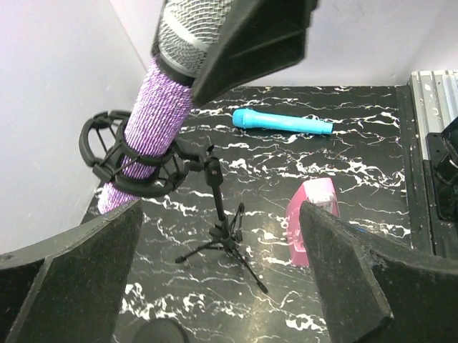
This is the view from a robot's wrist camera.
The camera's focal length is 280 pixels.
- If the pink metronome near (x=317, y=191) were slid straight up to the top edge of the photo, would it still be in the left half? Format: JSON
- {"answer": "no"}
- If the wrist camera were remounted upside down, on which side of the gripper would the pink metronome near (x=317, y=191) show up in its photos, left or right? Format: JSON
- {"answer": "left"}
